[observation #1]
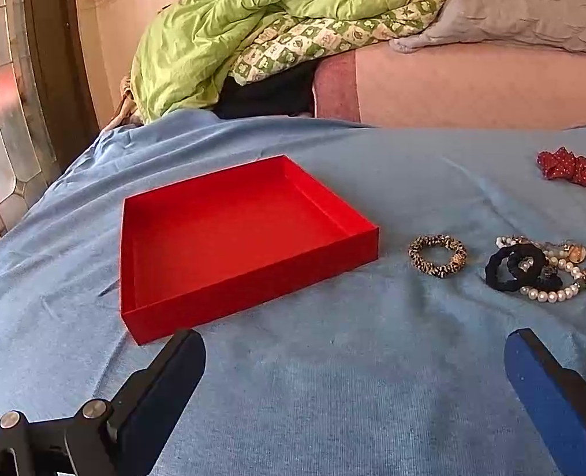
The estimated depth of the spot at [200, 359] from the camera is 0.11 m.
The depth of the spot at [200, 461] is 0.19 m.
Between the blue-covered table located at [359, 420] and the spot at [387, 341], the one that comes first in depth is the blue-covered table located at [359, 420].
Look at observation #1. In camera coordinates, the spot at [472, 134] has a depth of 0.59 m.
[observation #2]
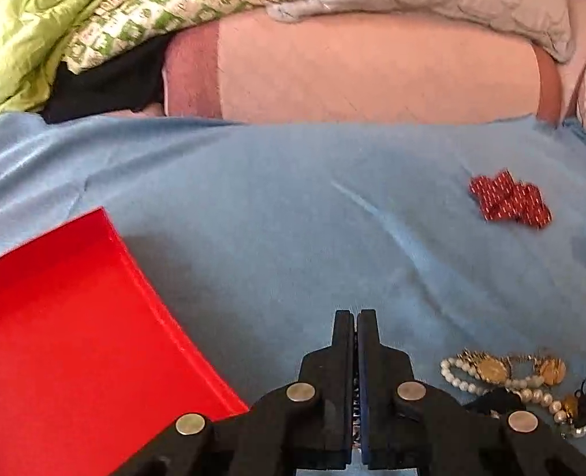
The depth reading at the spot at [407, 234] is 0.32 m.
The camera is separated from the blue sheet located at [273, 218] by 0.34 m.
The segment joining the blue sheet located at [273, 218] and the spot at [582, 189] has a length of 0.44 m.
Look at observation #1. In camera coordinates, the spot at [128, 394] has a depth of 0.08 m.
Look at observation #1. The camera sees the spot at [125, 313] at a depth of 0.25 m.
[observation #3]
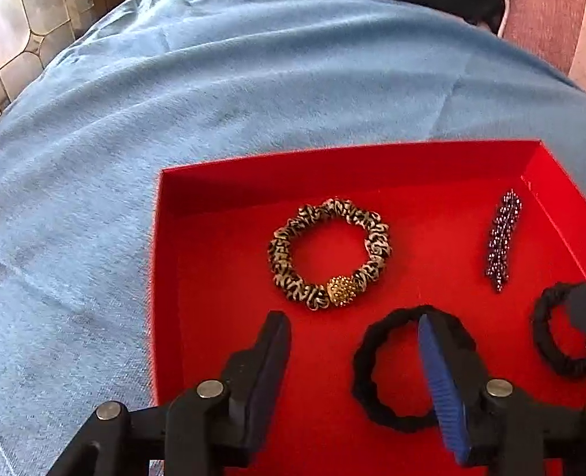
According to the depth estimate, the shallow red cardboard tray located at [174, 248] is 0.17 m from the camera.
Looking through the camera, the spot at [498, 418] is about 0.06 m away.
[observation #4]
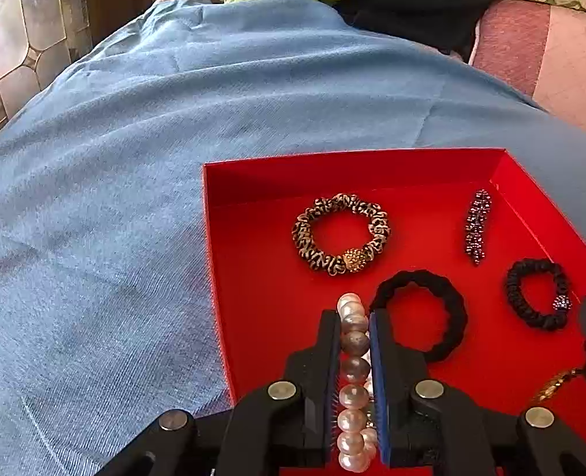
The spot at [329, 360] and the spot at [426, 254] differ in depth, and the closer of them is the spot at [329, 360].
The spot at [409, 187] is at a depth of 0.25 m.
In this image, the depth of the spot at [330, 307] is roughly 0.18 m.
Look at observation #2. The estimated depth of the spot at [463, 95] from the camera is 0.55 m.
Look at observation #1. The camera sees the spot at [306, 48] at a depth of 0.70 m.
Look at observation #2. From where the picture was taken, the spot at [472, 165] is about 0.43 m away.
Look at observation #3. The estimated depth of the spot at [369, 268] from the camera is 0.16 m.
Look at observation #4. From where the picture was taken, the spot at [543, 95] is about 0.42 m away.
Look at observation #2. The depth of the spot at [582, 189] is 0.38 m.
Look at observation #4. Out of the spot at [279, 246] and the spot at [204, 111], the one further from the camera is the spot at [204, 111].
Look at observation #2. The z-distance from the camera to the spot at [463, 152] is 0.46 m.
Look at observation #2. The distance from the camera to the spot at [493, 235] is 0.32 m.
